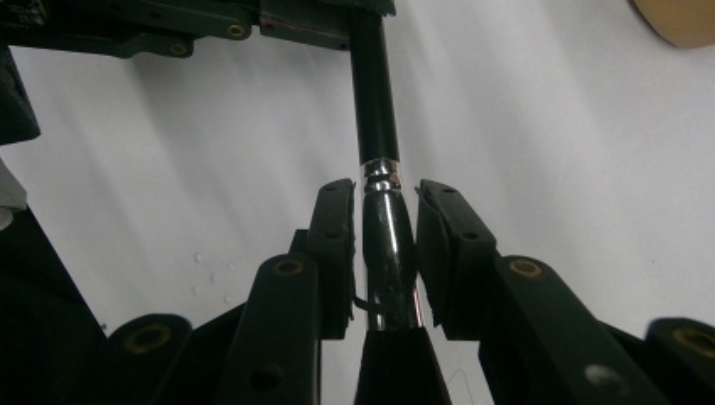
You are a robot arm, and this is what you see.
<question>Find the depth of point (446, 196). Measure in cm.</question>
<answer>About 8.8 centimeters</answer>
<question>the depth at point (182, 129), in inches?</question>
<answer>About 6.2 inches</answer>
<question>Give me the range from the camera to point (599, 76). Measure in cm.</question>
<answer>About 15.8 centimeters</answer>
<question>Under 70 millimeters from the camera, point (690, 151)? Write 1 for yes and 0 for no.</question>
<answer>0</answer>
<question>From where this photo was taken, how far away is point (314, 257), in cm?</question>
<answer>About 7.3 centimeters</answer>
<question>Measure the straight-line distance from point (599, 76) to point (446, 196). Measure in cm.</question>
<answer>About 12.1 centimeters</answer>
